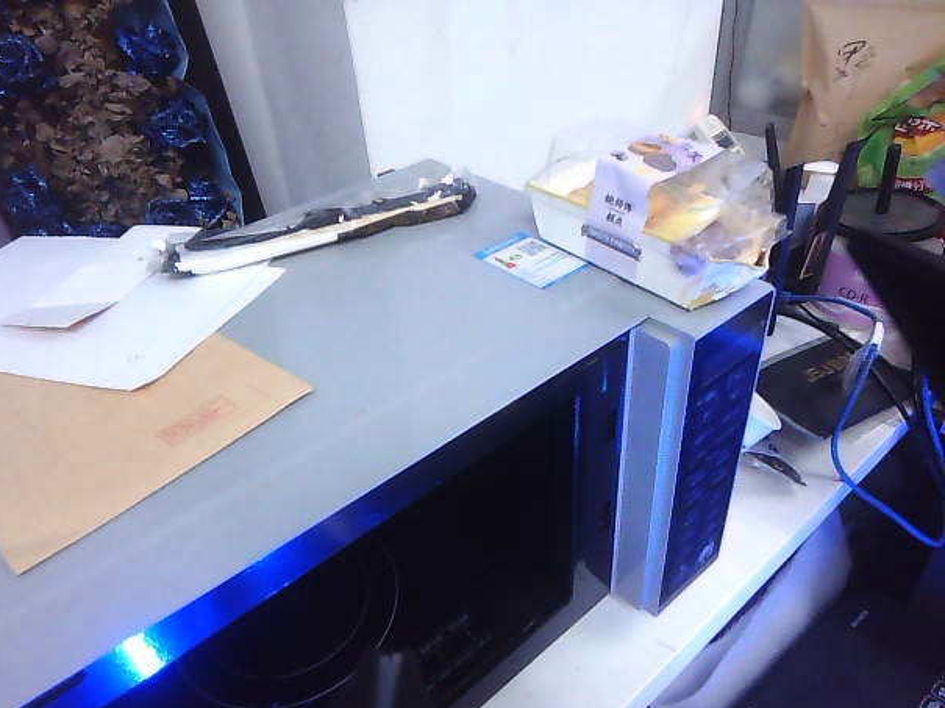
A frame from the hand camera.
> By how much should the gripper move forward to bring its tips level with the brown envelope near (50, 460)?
The along-axis distance from the fingertips to the brown envelope near (50, 460) works out to 19.6 centimeters.
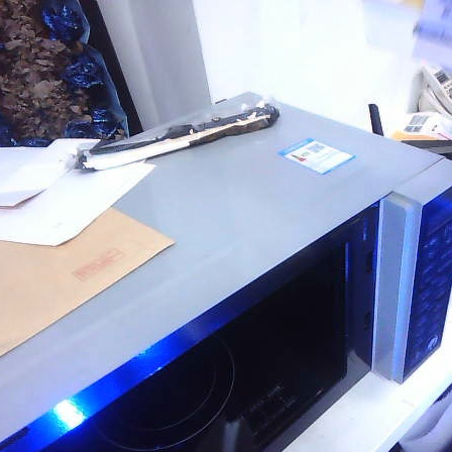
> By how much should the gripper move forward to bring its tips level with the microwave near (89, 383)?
The along-axis distance from the fingertips to the microwave near (89, 383) works out to 11.8 centimeters.
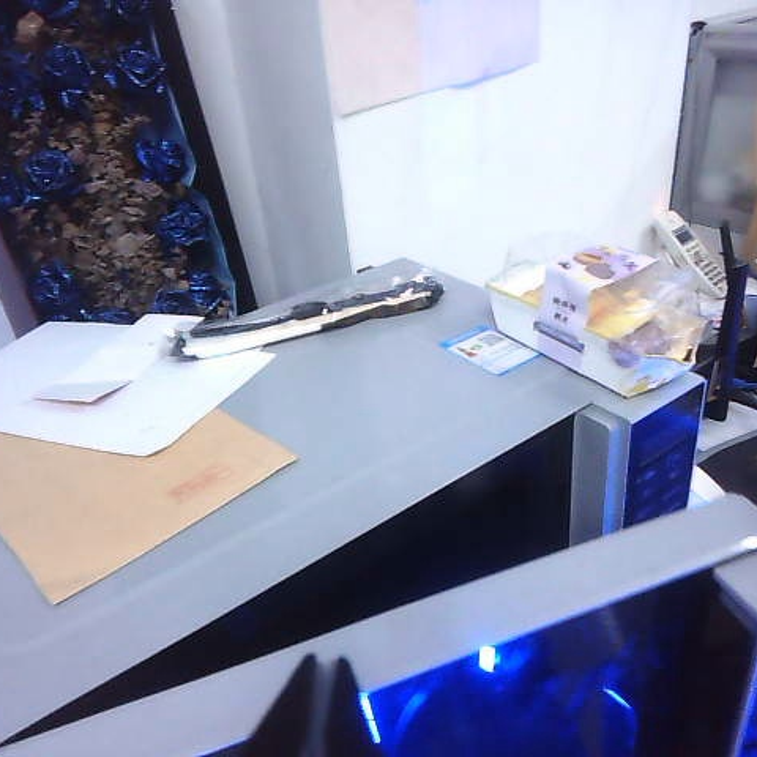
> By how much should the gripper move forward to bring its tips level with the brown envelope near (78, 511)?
The along-axis distance from the fingertips to the brown envelope near (78, 511) works out to 23.8 centimeters.
